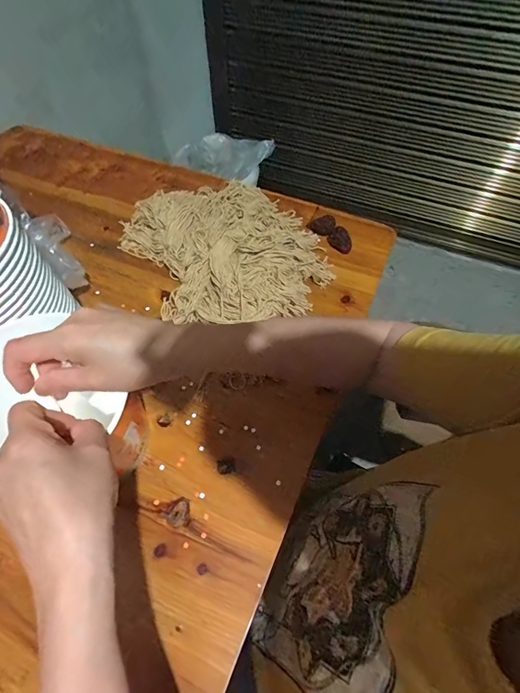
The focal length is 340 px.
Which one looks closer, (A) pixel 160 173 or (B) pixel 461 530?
(B) pixel 461 530

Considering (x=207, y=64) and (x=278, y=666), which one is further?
(x=207, y=64)

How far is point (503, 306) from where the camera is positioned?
1367 mm

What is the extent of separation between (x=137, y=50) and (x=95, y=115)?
0.32m

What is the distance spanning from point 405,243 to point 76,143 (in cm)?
124.5

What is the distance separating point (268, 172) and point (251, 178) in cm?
34.8

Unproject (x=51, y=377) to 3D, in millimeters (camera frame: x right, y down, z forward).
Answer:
(-168, 25, 277)

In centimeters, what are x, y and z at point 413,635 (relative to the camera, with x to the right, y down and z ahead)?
(8.4, 15.9, 19.0)

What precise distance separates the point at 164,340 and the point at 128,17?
4.196 ft

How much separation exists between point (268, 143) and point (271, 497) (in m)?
1.22

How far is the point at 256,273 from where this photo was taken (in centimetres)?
45.8

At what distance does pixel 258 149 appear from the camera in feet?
3.95

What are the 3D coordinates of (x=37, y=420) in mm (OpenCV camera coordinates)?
(-150, 50, 232)

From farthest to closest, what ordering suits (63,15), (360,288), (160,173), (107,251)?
(63,15) → (160,173) → (107,251) → (360,288)

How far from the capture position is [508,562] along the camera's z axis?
0.18m

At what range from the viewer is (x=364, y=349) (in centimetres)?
33.4

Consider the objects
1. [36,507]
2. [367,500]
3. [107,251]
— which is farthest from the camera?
[107,251]

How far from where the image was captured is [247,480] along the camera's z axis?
383mm

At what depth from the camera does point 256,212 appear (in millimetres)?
553

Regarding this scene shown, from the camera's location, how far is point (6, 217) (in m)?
0.33

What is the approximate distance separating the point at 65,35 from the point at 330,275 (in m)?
1.28

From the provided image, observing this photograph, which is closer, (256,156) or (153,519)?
(153,519)

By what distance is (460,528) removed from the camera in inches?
8.10
